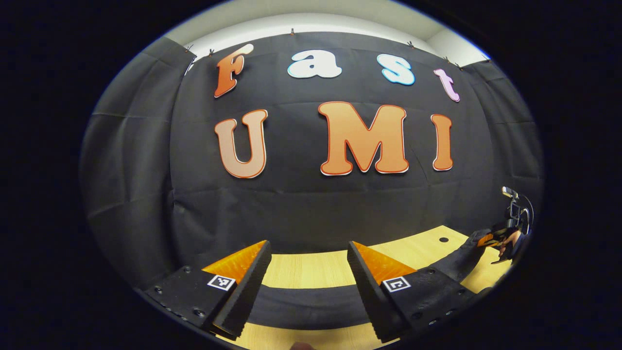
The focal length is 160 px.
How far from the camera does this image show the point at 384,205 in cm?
62.6

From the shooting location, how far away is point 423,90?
0.53 meters

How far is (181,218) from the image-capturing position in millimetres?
579

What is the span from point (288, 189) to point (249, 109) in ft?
1.46

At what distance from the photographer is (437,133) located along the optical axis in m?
0.56

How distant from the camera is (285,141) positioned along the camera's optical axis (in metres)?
0.60

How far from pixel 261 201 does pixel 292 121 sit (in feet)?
1.30

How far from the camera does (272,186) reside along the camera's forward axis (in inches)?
24.39

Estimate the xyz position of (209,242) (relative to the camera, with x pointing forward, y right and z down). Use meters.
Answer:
(0.627, -0.535, 0.386)

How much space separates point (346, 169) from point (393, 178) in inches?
8.84

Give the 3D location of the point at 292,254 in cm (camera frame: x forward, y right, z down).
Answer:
(65.0, -8.4, 40.7)

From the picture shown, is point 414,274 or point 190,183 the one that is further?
point 190,183

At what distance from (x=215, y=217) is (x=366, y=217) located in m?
0.70

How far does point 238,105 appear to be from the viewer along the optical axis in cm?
59.8

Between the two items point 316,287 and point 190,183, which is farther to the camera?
point 190,183

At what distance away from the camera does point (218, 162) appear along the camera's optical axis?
63.3 cm

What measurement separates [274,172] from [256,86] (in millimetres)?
467

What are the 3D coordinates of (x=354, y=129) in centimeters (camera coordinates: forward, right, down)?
(57.3, 17.7, -22.3)

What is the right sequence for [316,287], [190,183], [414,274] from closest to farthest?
[414,274] < [316,287] < [190,183]

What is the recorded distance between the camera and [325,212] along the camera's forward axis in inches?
24.53

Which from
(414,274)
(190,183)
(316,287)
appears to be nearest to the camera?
(414,274)

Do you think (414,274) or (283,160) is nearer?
(414,274)

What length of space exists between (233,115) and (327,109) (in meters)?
0.42
